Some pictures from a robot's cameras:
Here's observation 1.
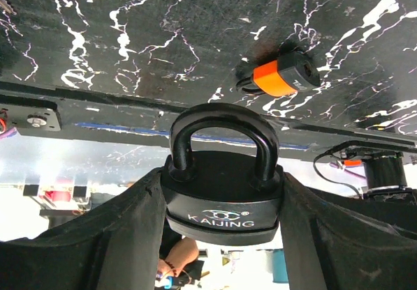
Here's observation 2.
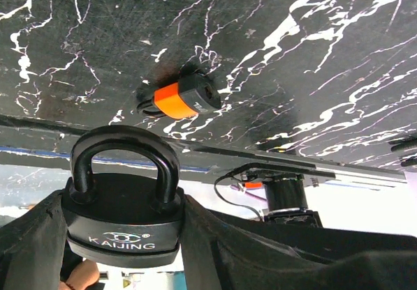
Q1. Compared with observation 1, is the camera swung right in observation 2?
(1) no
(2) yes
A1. (2) yes

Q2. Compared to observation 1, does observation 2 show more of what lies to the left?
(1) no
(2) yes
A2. (1) no

